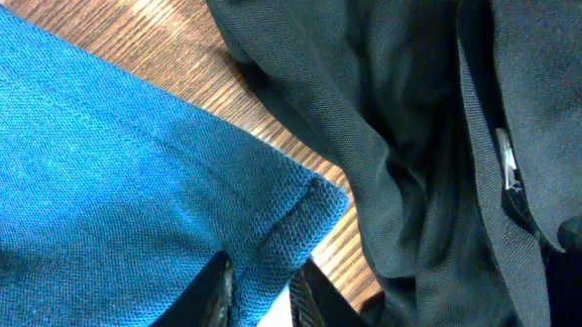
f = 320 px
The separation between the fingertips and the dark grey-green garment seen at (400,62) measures 4 in.
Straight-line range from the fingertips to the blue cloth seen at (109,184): 3 in.
